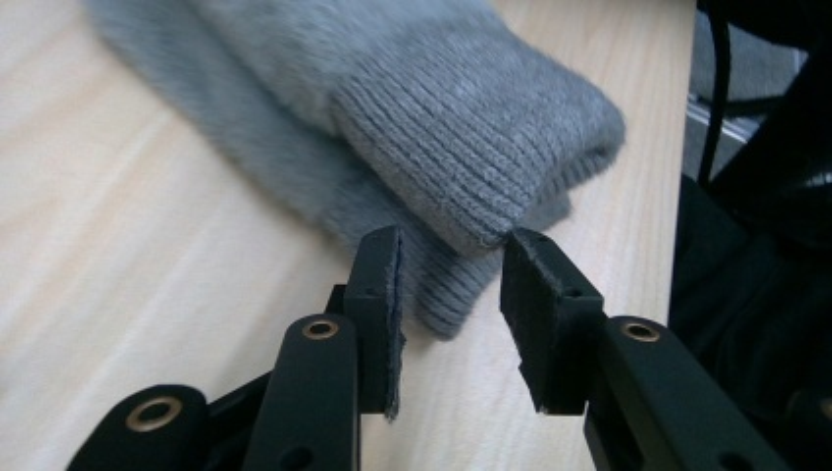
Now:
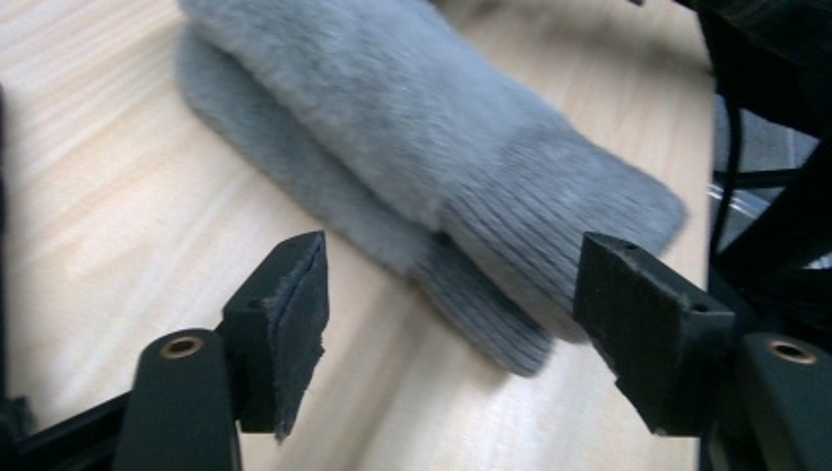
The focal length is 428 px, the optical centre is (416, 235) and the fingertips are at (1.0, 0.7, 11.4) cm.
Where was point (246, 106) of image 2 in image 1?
[157, 35]
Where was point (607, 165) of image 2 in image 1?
[524, 59]
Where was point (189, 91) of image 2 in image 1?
[96, 18]
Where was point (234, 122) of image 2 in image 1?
[145, 53]
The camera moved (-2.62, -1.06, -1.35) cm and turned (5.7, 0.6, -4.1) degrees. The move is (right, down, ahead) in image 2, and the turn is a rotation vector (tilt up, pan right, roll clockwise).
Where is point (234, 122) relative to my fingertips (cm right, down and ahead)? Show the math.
In image 1: (145, 53)
Lens distortion: small
With the camera's turn undone = (145, 53) rotated by (-5.7, -0.6, 4.1) degrees = (161, 82)
Parallax in x = 161 - 234 = -73 px
Pixels from centre = 161 - 416 = -255 px
Depth = (focal length × move right - pixels from centre × move ahead) / parallax = (428 × (-2.62) - (-255) × (-1.35)) / (-73) = (-1121.36 - 344.25) / (-73) = -1465.61 / (-73) = 20.1 cm
Right of the camera = (x - centre x) × depth / focal length = (234 - 416) × 20.1 / 428 = -8.5 cm
Down from the camera = (y - centre y) × depth / focal length = (122 - 235) × 20.1 / 428 = -5.3 cm
Offset = (right, down, depth) - fingertips = (-8.5, -5.3, 20.1) - (1.0, 0.7, 11.4) = (-9.5, -6.0, 8.7) cm
Between the fingers? no
